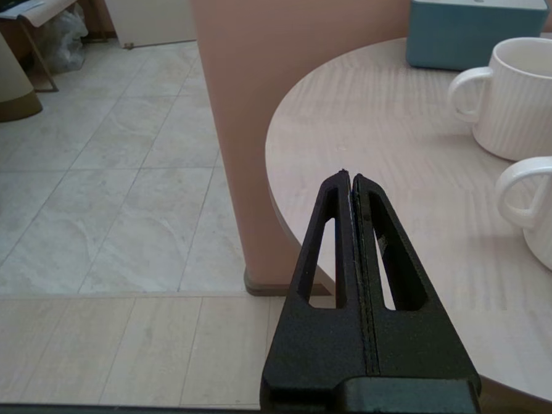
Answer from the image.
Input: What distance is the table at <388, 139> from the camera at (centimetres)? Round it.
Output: 43
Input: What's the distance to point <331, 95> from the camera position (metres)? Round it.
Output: 0.51
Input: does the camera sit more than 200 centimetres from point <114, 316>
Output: No.
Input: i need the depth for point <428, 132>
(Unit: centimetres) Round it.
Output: 44
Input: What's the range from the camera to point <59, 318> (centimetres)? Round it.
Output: 120
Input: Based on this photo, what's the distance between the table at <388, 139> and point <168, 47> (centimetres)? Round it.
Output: 236
